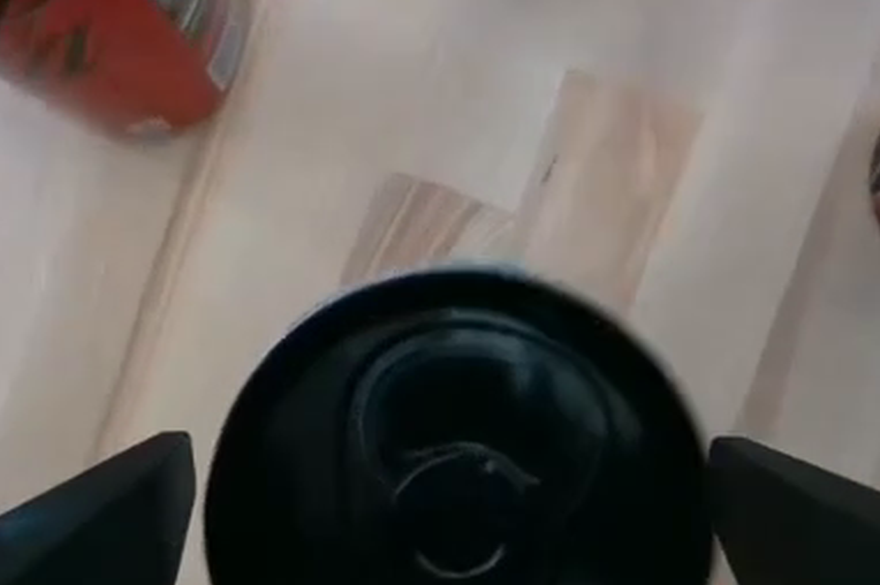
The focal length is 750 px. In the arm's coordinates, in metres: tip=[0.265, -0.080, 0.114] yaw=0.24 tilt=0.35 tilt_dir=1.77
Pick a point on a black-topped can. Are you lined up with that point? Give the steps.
Black-topped can: at (459, 500)
Spot straight below the gripper: (453, 466)
Error right in the image ≈ 0.000 m
Error up in the image ≈ -0.002 m
Image right, in the arm's axes = (cos(yaw), sin(yaw)) = (cos(0.24), sin(0.24)) = (0.971, 0.238)
Image up, in the arm's axes = (-sin(yaw), cos(yaw)) = (-0.238, 0.971)
Move = error right × image right + error up × image up = 0.000 × (0.971, 0.238) + (-0.002) × (-0.238, 0.971) = (0.000, -0.002) m
Goal = tip + move = (0.265, -0.080) + (0.000, -0.002) = (0.265, -0.082) m
Distance to move = √(0.000² + (-0.002)²) = 0.002 m
Lined up (within 0.02 m)? 0.002 < 0.02, so yes
